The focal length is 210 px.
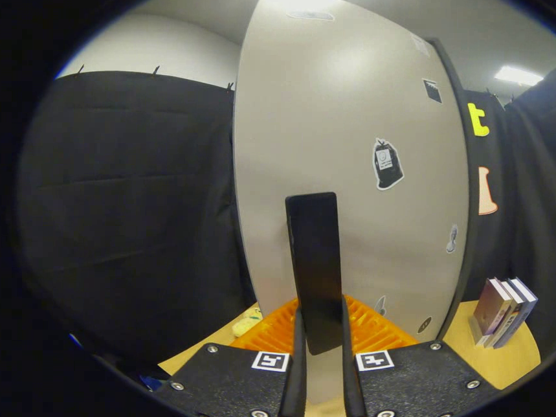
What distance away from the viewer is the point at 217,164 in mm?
1194

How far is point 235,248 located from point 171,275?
1.361 ft

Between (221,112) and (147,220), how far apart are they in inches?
34.51

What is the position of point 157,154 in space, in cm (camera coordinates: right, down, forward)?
(-62.4, -29.8, 91.2)

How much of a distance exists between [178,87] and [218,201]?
82.3 centimetres

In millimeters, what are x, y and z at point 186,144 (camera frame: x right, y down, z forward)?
(-522, -387, 1042)

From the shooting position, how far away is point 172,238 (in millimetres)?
973

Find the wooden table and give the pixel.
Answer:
[503,362]

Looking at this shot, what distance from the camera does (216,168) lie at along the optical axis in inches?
46.87

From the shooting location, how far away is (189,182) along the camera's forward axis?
3.511 feet

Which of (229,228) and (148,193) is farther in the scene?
(229,228)

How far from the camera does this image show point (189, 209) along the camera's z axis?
105.7 cm

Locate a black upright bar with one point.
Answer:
(314,258)

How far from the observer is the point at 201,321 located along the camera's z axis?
0.991 meters

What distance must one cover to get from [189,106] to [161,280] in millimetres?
1068

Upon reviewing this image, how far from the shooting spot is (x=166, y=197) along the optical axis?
95.9cm

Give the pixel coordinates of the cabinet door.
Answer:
(355, 129)

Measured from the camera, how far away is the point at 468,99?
760 millimetres
